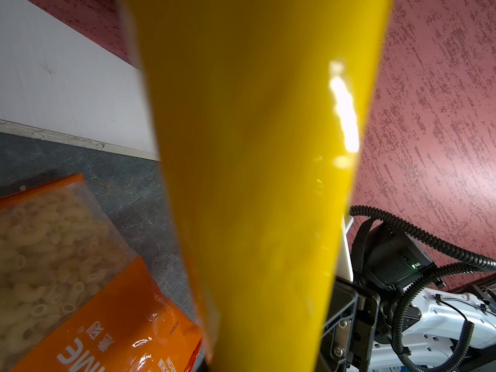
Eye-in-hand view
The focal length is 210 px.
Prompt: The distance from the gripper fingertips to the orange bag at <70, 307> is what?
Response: 204 millimeters from the fingertips.

